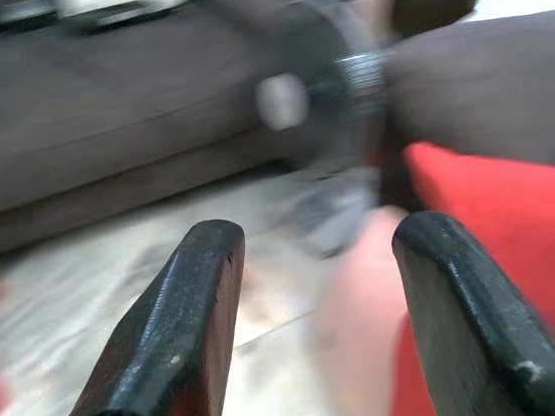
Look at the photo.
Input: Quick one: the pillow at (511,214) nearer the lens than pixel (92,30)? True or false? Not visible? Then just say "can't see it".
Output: true
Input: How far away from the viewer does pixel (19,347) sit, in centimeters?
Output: 84.8 cm
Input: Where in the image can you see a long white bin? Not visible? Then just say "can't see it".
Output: can't see it
